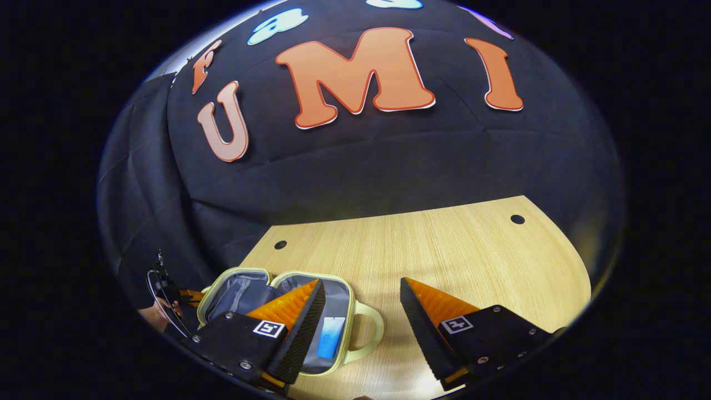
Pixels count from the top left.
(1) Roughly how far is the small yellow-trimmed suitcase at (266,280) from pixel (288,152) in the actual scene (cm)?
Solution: 40 cm.
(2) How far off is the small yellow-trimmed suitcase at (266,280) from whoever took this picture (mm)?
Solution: 377 mm.
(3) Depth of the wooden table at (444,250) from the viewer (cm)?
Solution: 42 cm.
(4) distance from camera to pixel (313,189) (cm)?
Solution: 54 cm.
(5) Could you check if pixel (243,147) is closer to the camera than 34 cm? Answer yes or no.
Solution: No.
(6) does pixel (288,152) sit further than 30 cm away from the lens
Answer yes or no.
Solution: Yes.
